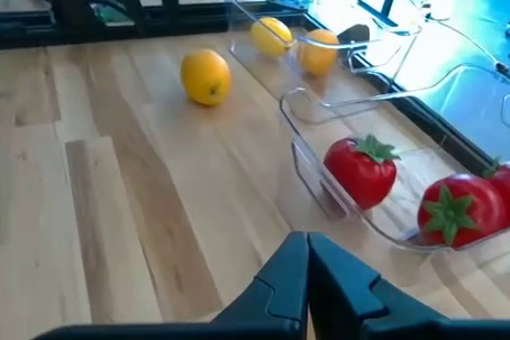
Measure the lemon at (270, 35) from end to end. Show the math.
Physical size ≈ 5.9 cm
Edge pixels: (256, 22), (286, 51)
Size in pixels = √((286 - 256)² + (51 - 22)²) = 42 px
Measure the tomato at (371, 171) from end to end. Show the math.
Physical size ≈ 6.2 cm
Edge pixels: (343, 139), (389, 191)
Size in pixels = √((389 - 343)² + (191 - 139)²) = 69 px
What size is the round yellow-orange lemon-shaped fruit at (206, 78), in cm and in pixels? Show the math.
Physical size ≈ 6.3 cm
Edge pixels: (206, 49), (206, 104)
Size in pixels = 104 - 49 = 55 px
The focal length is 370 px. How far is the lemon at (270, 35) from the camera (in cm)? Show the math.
Distance = focal length × physical size / size in pixels = 370 × 5.9 / 42 = 52.0 cm
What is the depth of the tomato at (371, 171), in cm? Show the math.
Distance = focal length × physical size / size in pixels = 370 × 6.2 / 69 = 33.2 cm
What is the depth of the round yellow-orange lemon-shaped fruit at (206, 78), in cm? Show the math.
Distance = focal length × physical size / size in pixels = 370 × 6.3 / 55 = 42.4 cm
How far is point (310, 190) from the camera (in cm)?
37.0
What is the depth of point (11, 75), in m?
0.45
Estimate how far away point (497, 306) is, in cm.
30.3
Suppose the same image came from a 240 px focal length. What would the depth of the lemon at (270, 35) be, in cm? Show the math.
Distance = focal length × physical size / size in pixels = 240 × 5.9 / 42 = 33.7 cm
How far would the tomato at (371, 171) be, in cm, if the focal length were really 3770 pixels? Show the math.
Distance = focal length × physical size / size in pixels = 3770 × 6.2 / 69 = 338.8 cm
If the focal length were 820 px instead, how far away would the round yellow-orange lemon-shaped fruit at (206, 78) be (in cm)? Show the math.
Distance = focal length × physical size / size in pixels = 820 × 6.3 / 55 = 93.9 cm
